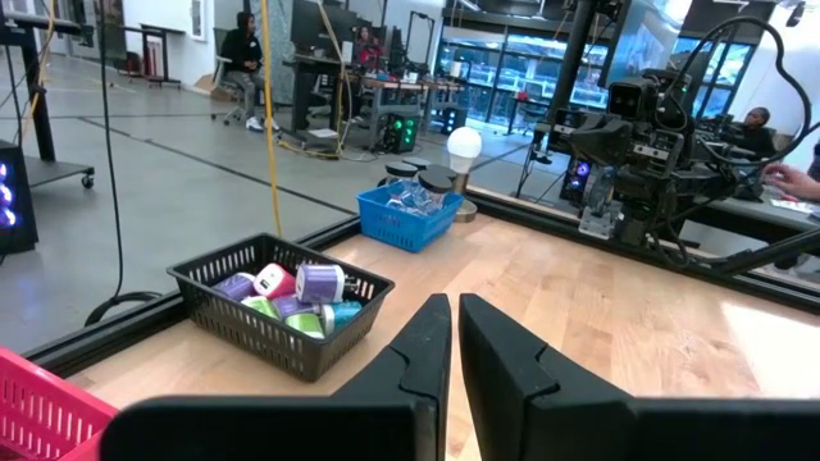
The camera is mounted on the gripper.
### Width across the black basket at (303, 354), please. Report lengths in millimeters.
156

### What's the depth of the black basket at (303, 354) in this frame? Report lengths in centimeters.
29.7

